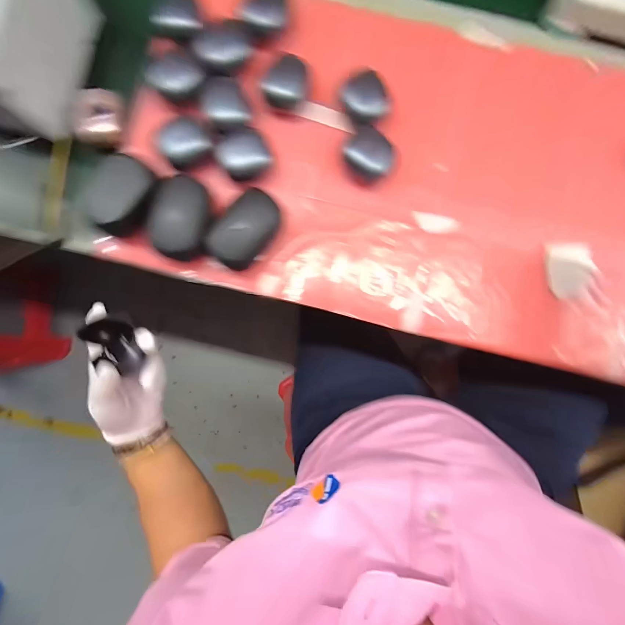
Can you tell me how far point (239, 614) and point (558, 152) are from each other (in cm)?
51.9

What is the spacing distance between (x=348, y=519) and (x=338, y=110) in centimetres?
38.4

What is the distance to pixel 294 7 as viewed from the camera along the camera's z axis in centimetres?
30.4

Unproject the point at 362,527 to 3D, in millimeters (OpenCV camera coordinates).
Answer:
(36, 156, 210)

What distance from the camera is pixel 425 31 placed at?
0.307 meters

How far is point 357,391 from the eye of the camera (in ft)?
1.696

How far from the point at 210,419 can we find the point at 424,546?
95.9 cm

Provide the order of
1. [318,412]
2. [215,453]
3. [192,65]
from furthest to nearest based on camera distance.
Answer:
[215,453], [318,412], [192,65]

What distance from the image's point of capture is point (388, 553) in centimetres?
19.3

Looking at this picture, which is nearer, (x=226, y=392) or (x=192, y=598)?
(x=192, y=598)

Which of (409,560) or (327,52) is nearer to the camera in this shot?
(409,560)

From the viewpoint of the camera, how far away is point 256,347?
1020 mm

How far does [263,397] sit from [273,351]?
0.564 feet

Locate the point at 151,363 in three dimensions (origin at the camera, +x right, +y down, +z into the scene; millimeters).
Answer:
(-162, 51, 290)

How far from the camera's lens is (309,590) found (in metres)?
0.186

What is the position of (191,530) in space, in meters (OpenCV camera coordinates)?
(-0.138, 0.248, 0.328)

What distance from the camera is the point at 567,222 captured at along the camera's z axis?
323 millimetres

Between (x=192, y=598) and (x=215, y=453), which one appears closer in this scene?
(x=192, y=598)

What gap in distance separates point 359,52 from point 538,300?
0.333 meters

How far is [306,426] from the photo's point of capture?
1.662 ft

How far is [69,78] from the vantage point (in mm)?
307

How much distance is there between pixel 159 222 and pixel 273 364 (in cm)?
79.6

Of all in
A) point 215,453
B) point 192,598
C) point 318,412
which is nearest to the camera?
point 192,598
